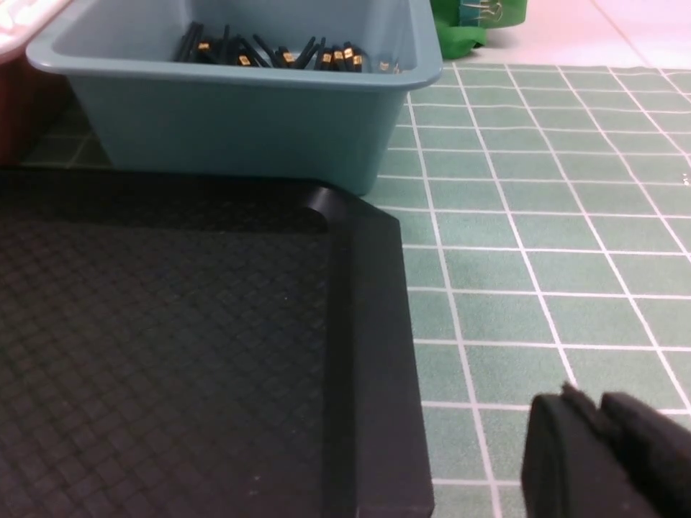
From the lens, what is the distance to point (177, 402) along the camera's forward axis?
0.910 ft

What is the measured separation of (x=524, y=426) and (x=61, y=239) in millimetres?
265

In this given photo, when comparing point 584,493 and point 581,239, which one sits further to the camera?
point 581,239

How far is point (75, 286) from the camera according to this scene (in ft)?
1.101

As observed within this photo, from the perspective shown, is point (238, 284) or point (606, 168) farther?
point (606, 168)

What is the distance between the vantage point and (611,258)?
1.280ft

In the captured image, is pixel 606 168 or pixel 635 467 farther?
pixel 606 168

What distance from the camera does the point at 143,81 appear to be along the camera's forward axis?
1.163 feet

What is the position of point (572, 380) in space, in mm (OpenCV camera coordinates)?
(107, 57, 308)

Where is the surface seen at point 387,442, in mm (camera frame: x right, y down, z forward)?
(15, 67, 235)

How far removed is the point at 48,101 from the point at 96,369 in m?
0.249

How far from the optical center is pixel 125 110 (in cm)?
37.2

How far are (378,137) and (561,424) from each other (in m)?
0.311

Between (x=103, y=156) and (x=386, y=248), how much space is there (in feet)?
0.759

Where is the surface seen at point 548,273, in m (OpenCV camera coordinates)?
(0.116, 0.008, 0.375)

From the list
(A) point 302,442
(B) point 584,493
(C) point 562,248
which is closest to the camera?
(B) point 584,493

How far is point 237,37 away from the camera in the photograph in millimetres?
591

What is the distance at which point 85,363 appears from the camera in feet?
0.961

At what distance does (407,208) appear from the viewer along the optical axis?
1.392 feet

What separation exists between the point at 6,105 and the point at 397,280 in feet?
0.872

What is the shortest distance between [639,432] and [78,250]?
0.327m

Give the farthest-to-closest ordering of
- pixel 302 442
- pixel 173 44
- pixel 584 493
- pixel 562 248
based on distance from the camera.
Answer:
pixel 173 44
pixel 562 248
pixel 302 442
pixel 584 493

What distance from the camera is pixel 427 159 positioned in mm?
482
